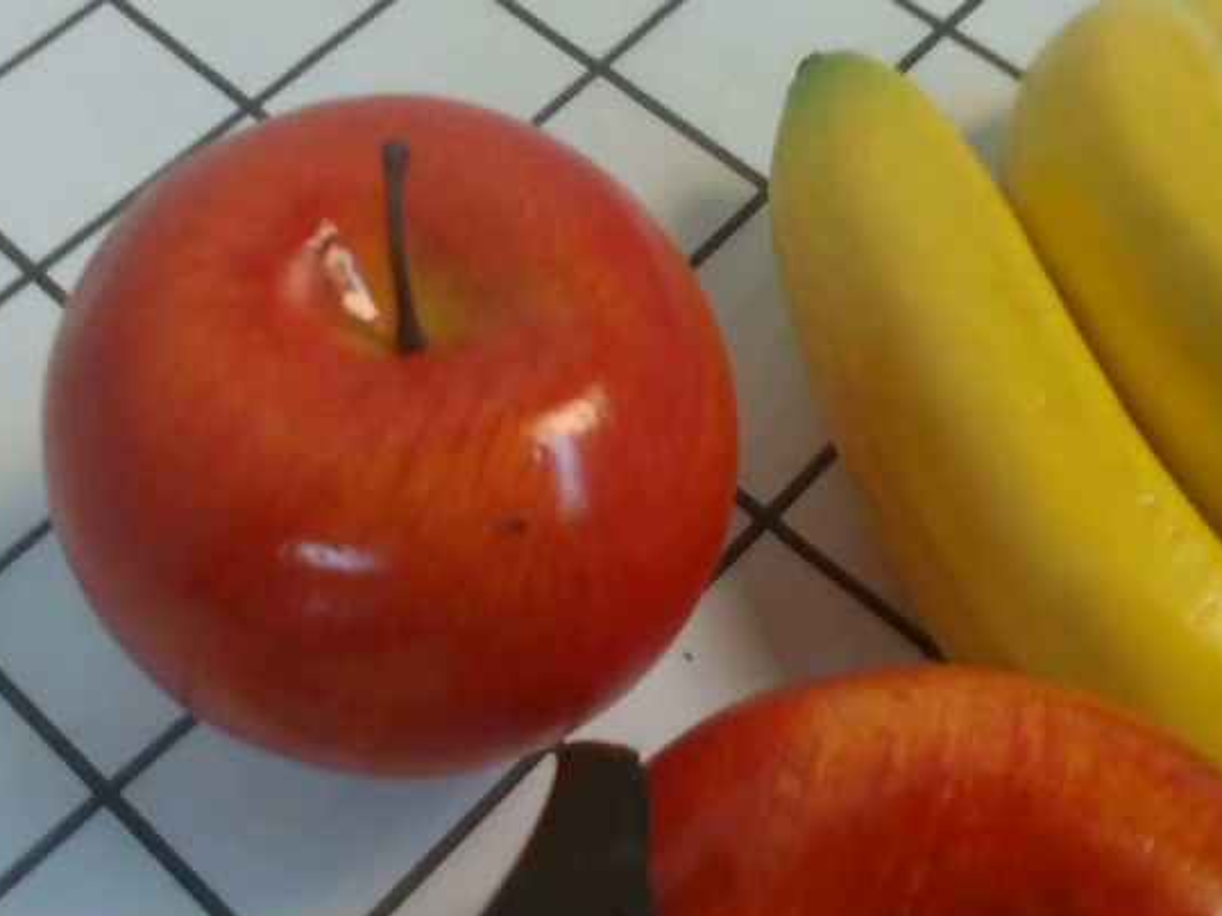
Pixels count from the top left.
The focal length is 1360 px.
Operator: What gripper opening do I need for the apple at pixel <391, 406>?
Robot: 76 mm
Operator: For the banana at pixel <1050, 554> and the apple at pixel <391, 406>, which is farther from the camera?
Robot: the banana
